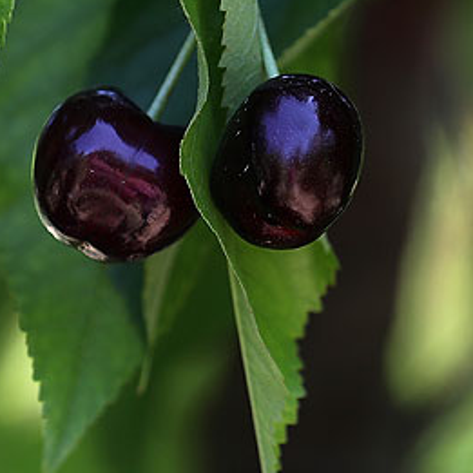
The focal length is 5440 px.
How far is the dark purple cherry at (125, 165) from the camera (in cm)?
87.2
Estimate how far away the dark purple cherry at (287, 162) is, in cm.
85.6
